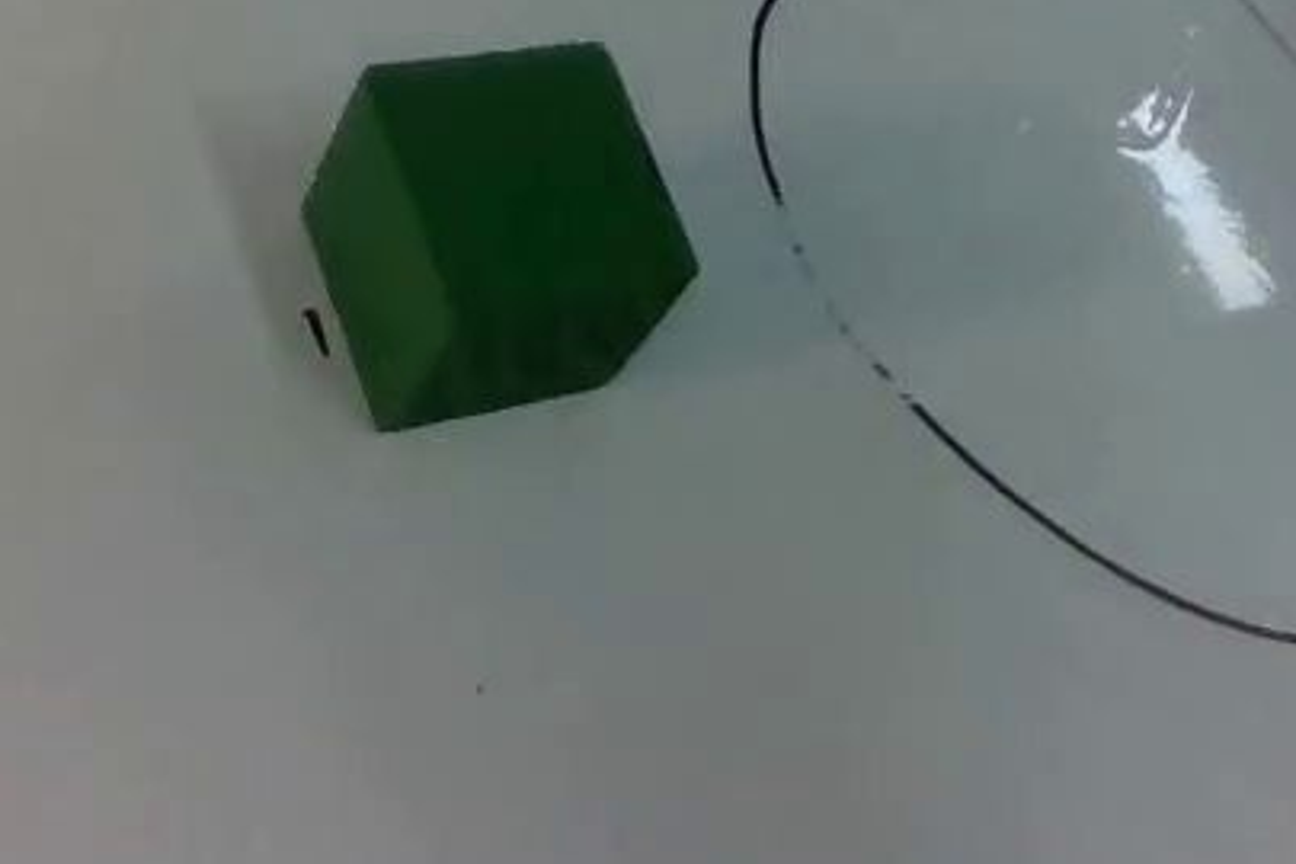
Question: Does the width of the green cube exceed 1.4 in? Format: JSON
Answer: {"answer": true}

